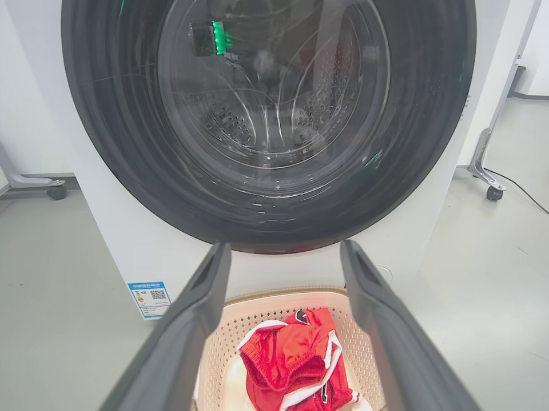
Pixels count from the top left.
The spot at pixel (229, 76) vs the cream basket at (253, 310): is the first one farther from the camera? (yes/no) no
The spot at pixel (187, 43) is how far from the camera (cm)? It's 37.4cm away.
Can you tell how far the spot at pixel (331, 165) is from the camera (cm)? Estimated at 45.2cm.
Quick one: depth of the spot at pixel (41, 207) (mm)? The spot at pixel (41, 207) sits about 970mm away.
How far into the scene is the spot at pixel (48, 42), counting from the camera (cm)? Roughly 33.5cm.
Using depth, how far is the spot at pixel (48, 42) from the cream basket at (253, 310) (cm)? Roughly 47.8cm in a straight line.
